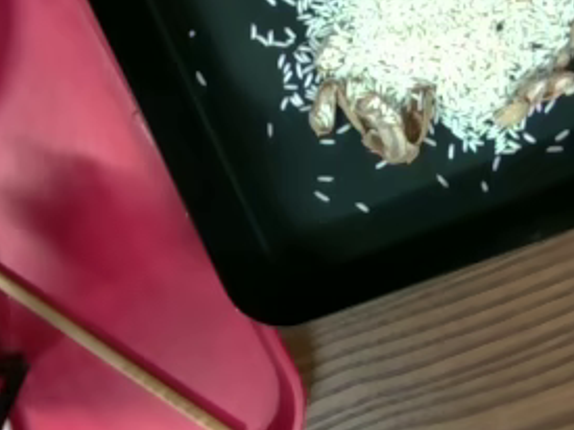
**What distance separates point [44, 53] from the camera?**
32.6 centimetres

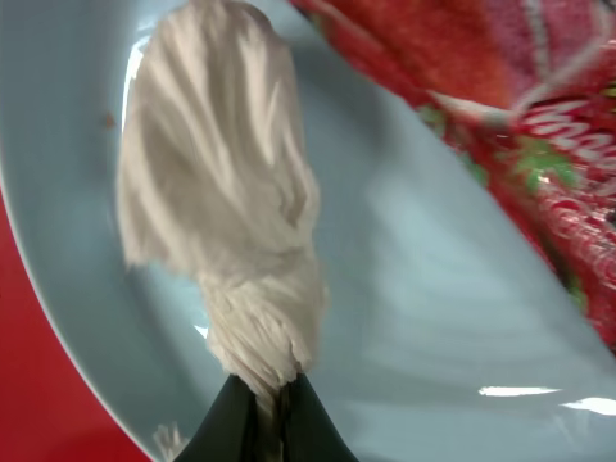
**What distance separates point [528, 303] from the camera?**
9.0 centimetres

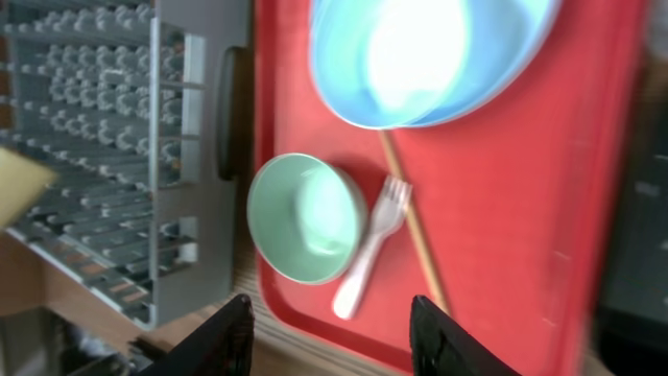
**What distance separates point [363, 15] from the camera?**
29.3 centimetres

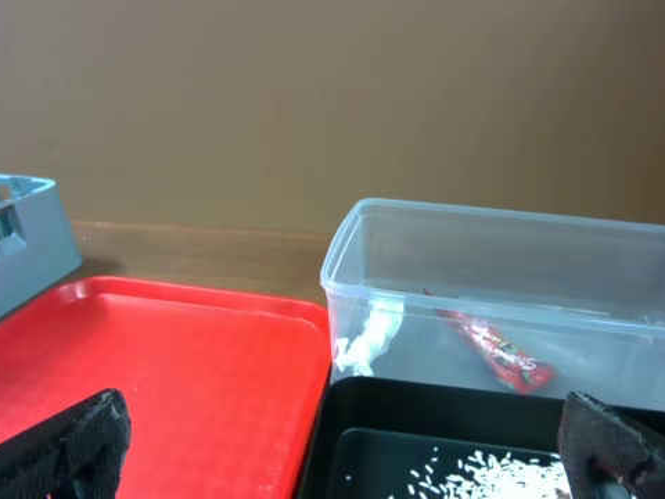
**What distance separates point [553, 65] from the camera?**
50.6 centimetres

